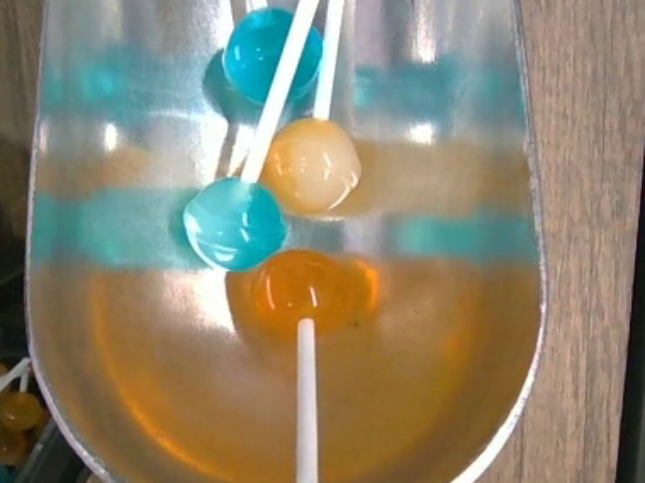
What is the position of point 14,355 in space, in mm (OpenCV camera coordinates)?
(-82, 30, 170)

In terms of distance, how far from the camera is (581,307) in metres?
0.261

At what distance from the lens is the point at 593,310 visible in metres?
0.261

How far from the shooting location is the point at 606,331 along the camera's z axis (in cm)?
26.3

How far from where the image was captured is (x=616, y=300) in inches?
10.31

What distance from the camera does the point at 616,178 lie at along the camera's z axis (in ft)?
0.836

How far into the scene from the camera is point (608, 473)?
0.273m

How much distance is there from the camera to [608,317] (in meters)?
0.262

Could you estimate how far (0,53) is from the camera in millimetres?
226

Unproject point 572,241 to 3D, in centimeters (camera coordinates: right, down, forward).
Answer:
(9.4, 0.0, 25.7)

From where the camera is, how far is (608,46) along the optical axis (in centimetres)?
24.8

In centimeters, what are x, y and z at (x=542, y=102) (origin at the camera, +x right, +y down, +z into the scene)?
(7.9, -4.9, 24.8)
